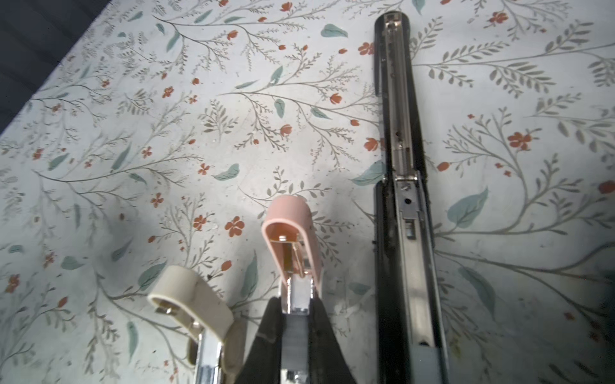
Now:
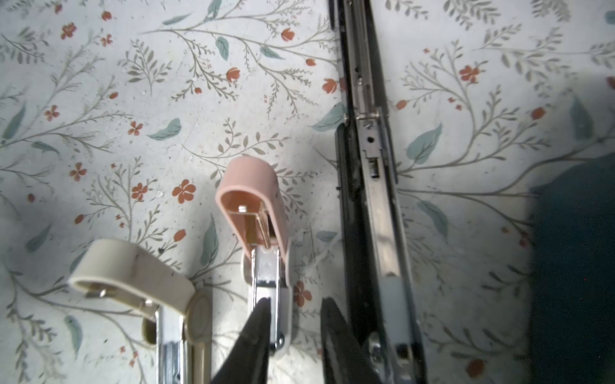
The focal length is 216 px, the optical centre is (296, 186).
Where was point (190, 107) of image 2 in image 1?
[248, 155]
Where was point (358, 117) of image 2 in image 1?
[397, 179]
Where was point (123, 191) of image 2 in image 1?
[187, 220]
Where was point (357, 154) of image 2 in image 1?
[393, 213]
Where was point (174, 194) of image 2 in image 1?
[226, 228]
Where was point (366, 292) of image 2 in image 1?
[397, 357]
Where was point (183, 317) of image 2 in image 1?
[221, 344]
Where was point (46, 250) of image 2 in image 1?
[124, 261]
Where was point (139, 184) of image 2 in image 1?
[200, 216]
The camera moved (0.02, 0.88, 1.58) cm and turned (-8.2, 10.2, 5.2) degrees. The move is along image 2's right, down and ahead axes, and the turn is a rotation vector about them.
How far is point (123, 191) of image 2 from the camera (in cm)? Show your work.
In image 1: (187, 220)
Lens distortion: small
Without the rotation = (187, 220) rotated by (8.2, -10.2, -5.2) degrees = (138, 203)
Shift in x = 138 - 123 = 15 px
Pixels from centre = 138 - 296 = -158 px
Depth = (focal length * move right - pixels from centre * move ahead) / shift = (216 * 0.02 - (-158) * 1.58) / 15 = (4.32 - (-249.64)) / 15 = 253.96 / 15 = 16.9 cm
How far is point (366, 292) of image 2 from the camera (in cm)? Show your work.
In image 1: (397, 357)
Lens distortion: small, but non-square pixels can throw off triangulation
Depth by eye: about 12.0 cm
